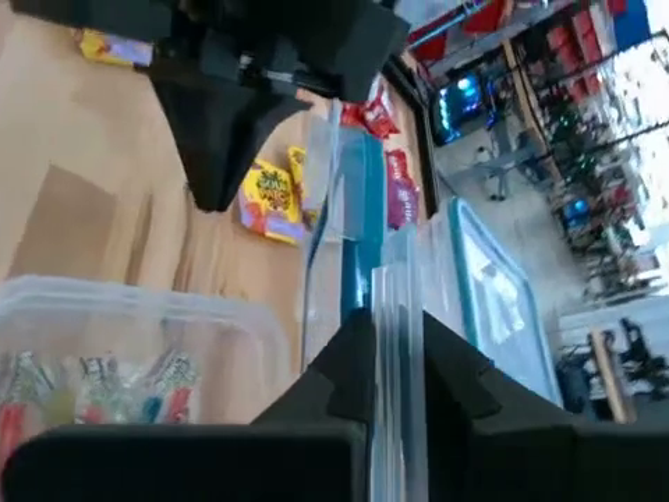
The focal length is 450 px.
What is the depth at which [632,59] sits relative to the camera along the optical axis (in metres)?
3.736

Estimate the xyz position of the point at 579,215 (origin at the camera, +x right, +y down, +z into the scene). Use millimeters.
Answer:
(2225, -324, 4025)

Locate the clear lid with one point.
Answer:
[385,314]

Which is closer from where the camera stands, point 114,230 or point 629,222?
point 114,230

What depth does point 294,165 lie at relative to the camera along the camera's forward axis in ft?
1.505

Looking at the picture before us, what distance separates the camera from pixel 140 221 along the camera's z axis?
0.312m

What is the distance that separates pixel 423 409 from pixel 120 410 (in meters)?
0.241

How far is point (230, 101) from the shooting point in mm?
223

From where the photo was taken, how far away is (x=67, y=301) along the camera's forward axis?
0.258 metres

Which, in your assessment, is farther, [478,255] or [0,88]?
[478,255]

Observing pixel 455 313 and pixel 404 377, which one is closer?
pixel 404 377

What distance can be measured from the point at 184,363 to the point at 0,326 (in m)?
0.108

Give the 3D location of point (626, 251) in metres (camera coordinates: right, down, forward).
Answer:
(2.562, 0.005, 3.860)

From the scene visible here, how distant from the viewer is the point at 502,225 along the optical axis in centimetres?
445.2

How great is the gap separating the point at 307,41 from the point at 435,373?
0.543ft

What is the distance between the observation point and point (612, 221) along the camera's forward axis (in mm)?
3895

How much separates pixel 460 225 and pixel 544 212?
4.331 m

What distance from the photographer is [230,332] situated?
0.346 metres
